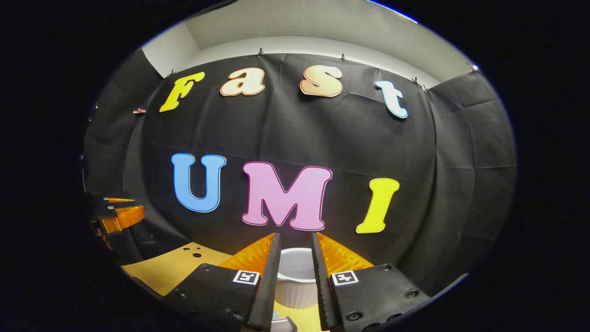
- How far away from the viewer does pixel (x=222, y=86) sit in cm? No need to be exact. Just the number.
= 61
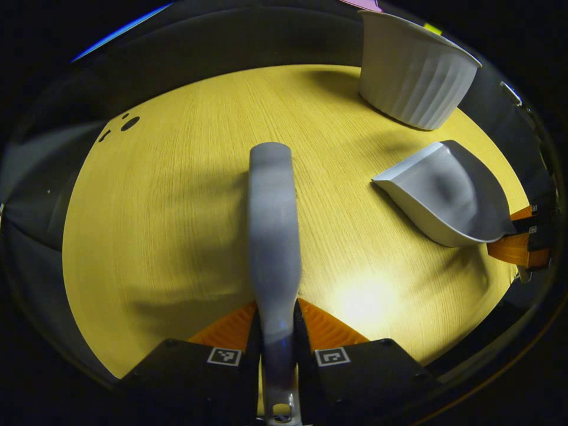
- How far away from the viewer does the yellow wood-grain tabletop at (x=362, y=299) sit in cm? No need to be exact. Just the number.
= 15
